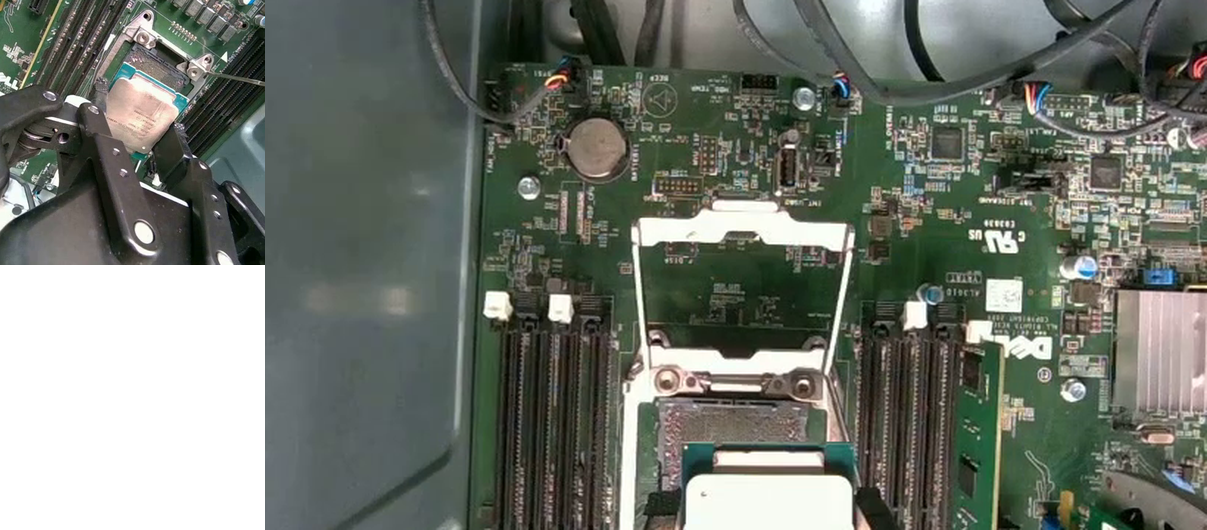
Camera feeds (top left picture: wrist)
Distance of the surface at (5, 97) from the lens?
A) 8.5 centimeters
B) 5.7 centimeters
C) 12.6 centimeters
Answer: A)
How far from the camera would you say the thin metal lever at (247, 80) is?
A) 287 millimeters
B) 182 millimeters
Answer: B)
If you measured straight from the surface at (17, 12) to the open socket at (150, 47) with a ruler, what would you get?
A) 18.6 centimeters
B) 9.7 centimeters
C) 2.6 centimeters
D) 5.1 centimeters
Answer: B)
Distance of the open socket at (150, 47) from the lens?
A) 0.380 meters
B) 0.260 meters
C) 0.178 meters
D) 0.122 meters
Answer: C)
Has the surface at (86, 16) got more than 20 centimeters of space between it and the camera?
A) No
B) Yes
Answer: A)
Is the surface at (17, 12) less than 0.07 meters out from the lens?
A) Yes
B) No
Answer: B)
